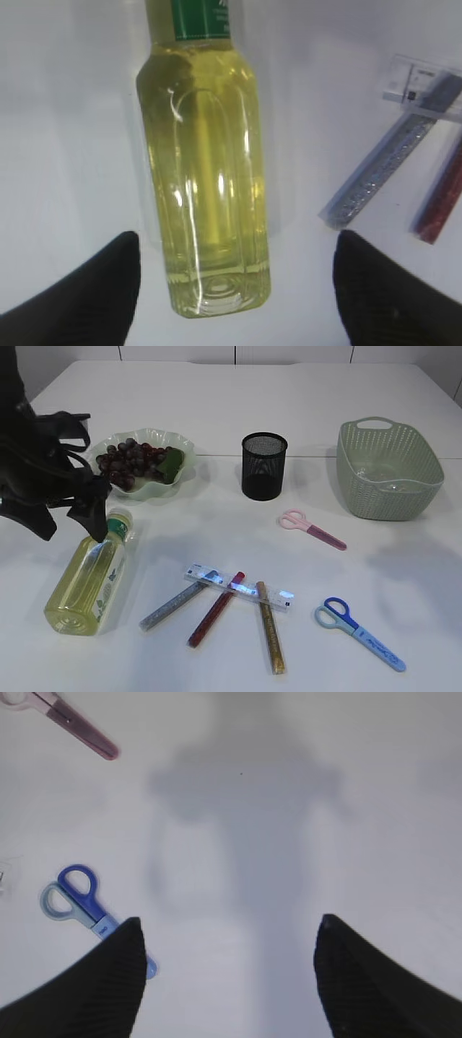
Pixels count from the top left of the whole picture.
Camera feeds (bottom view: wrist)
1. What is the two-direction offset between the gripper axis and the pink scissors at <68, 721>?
Left 137 mm, up 47 mm
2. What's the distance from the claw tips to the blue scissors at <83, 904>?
231 mm
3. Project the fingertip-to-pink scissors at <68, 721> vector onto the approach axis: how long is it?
238 mm
